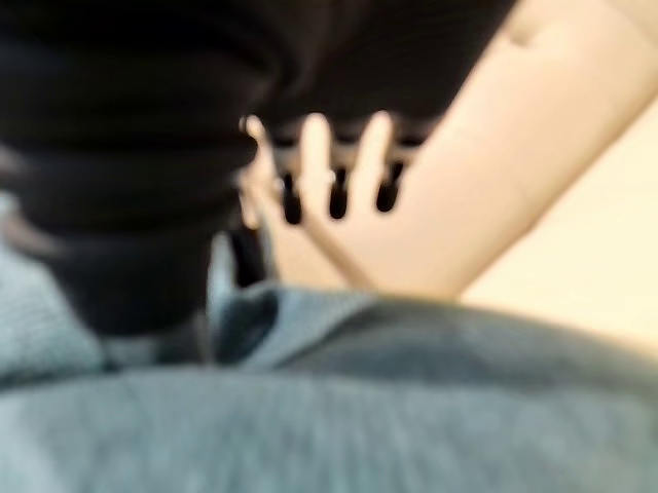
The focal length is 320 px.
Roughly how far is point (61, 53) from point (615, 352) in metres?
0.178

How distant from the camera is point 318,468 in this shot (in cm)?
6.9

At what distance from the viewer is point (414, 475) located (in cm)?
7.4

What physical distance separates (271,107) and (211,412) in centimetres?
7.2

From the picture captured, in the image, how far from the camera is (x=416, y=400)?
0.296 feet

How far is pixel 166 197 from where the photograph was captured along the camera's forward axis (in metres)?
0.060

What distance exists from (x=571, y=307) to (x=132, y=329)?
0.308 m

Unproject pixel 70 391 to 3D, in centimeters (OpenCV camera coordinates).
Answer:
(-5.5, 2.9, 7.3)

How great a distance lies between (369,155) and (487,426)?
1.114 ft

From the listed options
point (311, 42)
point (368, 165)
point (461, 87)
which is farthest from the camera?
point (368, 165)

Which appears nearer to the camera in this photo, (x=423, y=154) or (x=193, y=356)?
(x=193, y=356)

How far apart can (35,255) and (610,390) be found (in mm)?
163

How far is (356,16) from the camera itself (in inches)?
2.34

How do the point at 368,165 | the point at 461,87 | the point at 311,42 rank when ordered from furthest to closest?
1. the point at 368,165
2. the point at 461,87
3. the point at 311,42

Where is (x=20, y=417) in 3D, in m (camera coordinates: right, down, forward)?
(-0.061, 0.032, 0.067)

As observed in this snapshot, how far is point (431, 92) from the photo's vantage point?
0.077 meters

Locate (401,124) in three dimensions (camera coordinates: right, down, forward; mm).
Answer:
(24, -37, 87)

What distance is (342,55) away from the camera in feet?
0.219

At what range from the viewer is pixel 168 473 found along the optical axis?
6.3 cm

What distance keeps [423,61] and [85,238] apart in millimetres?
77

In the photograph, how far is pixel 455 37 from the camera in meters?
0.064

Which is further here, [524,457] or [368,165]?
[368,165]

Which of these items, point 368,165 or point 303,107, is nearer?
point 303,107
